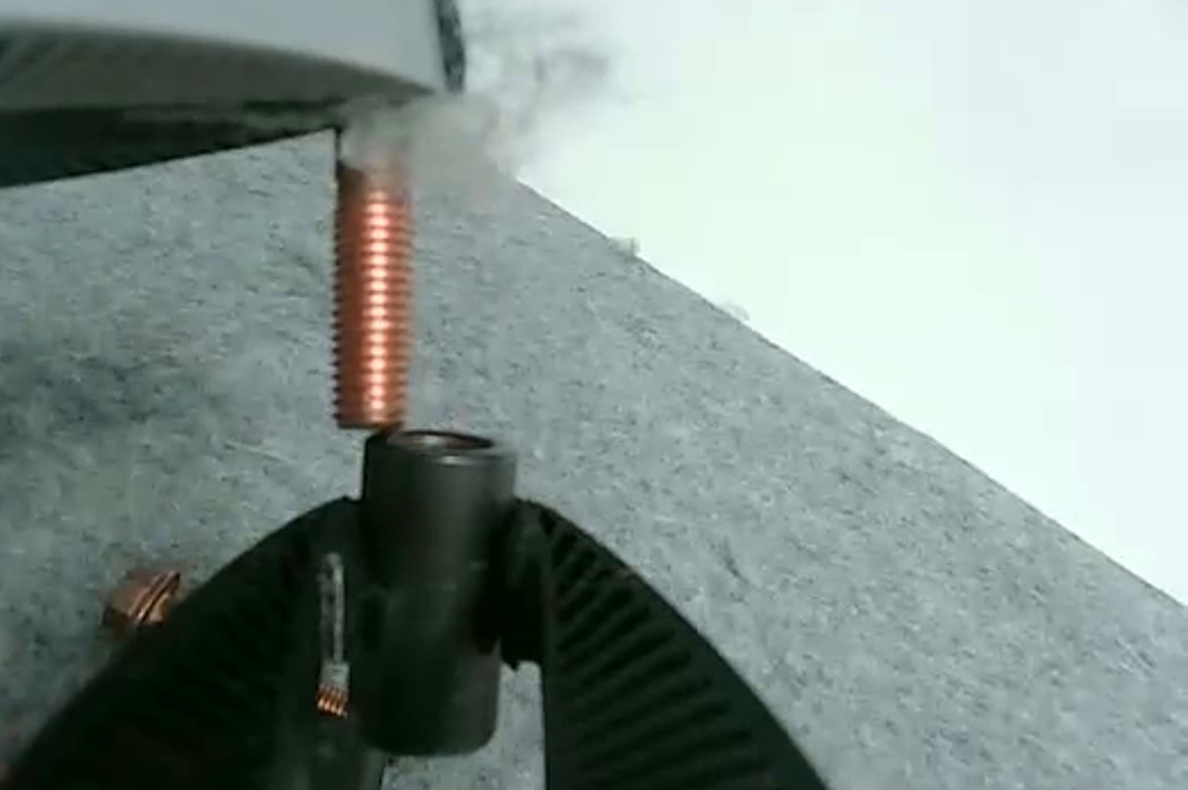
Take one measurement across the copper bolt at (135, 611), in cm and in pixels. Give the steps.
Physical span ≈ 1.5 cm
Opposite edges: (123, 636), (155, 571)
Apparent span = √((155 − 123)² + (636 − 571)²) = 72 px
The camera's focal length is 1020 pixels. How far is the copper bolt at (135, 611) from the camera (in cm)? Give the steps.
Depth = focal length × physical span / apparent span = 1020 × 1.5 / 72 = 21.2 cm
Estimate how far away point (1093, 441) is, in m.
0.416
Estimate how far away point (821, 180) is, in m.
0.455
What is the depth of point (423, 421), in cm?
33.8
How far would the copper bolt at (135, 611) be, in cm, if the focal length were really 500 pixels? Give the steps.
Depth = focal length × physical span / apparent span = 500 × 1.5 / 72 = 10.4 cm
